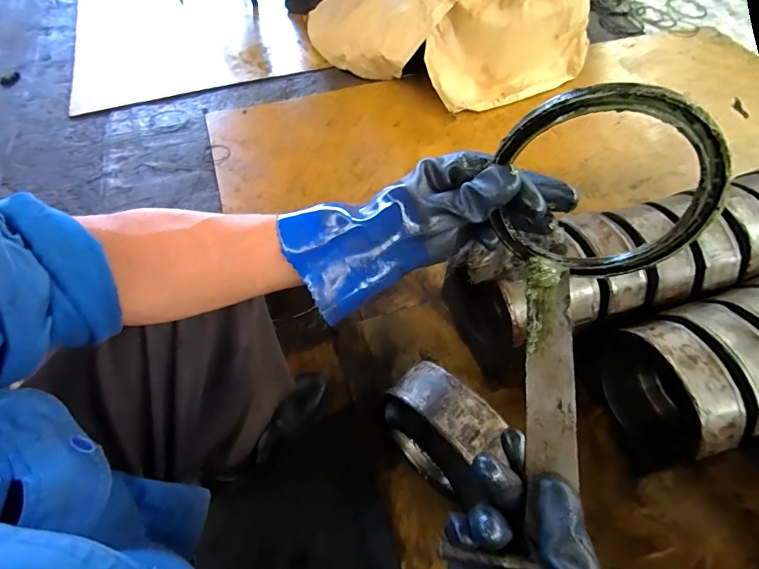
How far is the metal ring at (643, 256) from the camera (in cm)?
30.8
